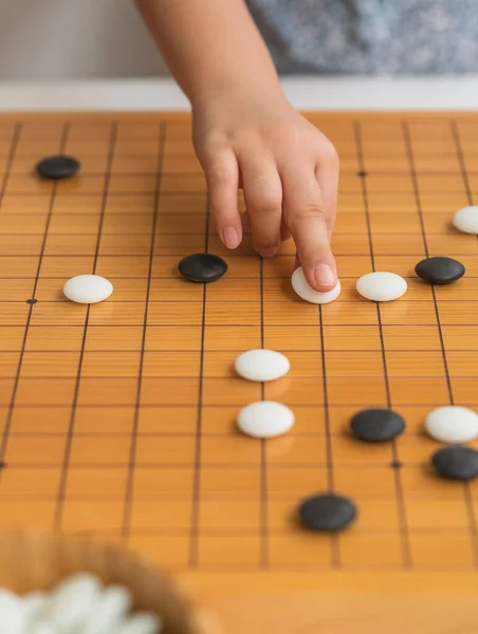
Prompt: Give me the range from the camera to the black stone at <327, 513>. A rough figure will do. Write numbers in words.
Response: Fifty-three centimetres

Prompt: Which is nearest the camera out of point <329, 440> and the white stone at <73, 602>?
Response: The white stone at <73, 602>

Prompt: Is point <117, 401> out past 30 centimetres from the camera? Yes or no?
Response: Yes

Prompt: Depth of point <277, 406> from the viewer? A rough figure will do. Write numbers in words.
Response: Fifty-seven centimetres

